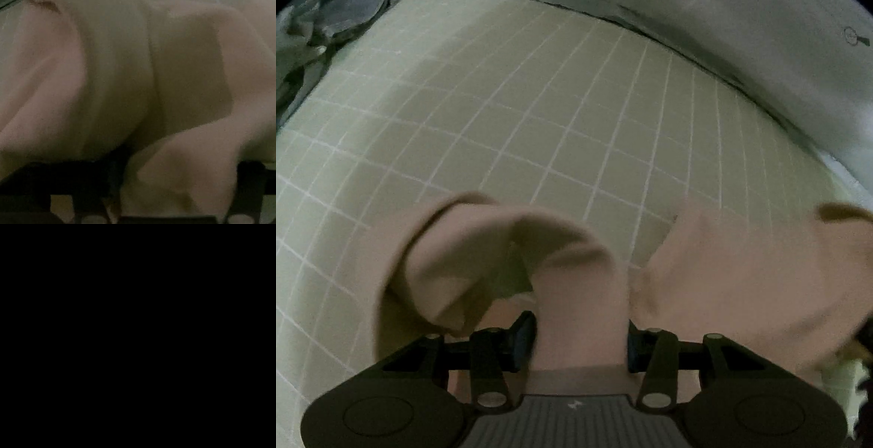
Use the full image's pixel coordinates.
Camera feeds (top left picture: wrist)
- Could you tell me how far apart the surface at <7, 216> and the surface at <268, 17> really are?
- 18.0 cm
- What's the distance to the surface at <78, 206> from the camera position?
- 6.7 cm
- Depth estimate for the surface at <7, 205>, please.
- 6.3 cm
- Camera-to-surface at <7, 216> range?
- 5.7 cm
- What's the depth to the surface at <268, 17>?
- 14.8 cm
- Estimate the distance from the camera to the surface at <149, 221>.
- 5.9 cm
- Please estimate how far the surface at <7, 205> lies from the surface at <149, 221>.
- 4.1 cm
